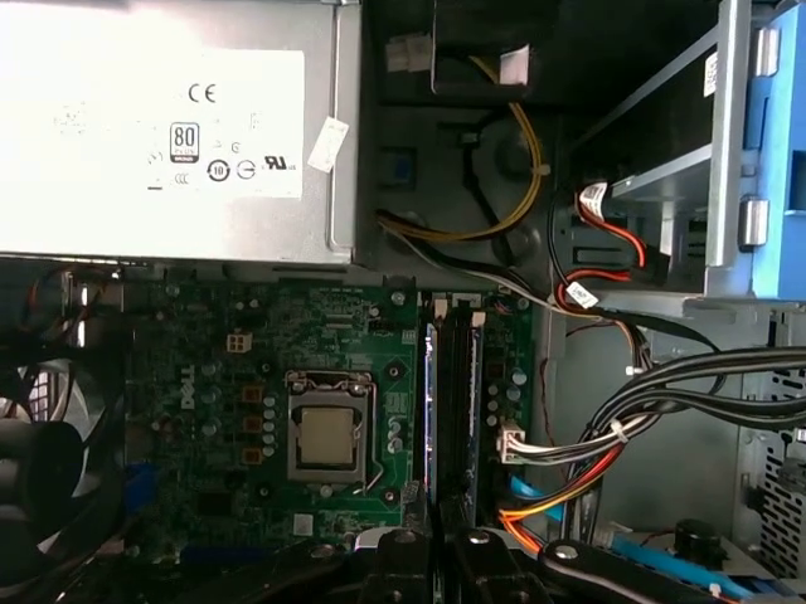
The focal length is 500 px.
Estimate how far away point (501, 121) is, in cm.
29.6
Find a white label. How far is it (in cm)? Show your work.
Position in the image: (334, 131)
Endpoints: (317, 169), (338, 121)
Size in the image = sqrt((338 - 317)^2 + (169 - 121)^2) = 52 px
Physical size ≈ 1.6 cm
Distance from the camera = focal length * physical size / size in the image = 500 * 1.6 / 52 = 15.4 cm
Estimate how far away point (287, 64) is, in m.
0.15
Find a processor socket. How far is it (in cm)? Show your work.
Position in the image: (331, 403)
Endpoints: (331, 371), (331, 483)
Size in the image = 483 - 371 = 112 px
Physical size ≈ 6.6 cm
Distance from the camera = focal length * physical size / size in the image = 500 * 6.6 / 112 = 29.5 cm
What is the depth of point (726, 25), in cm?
14.1
